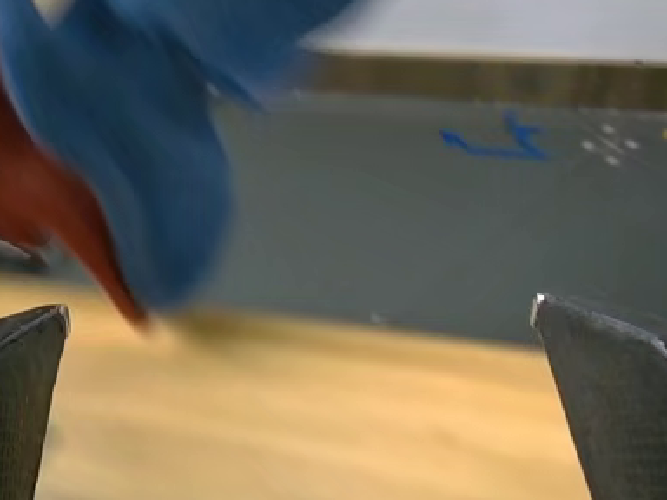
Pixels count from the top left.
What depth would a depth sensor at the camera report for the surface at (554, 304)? 4.2 in.
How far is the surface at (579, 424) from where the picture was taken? 3.8 in.
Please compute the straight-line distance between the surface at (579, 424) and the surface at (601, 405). 0.3 in.
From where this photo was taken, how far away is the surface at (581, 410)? 3.8 in.
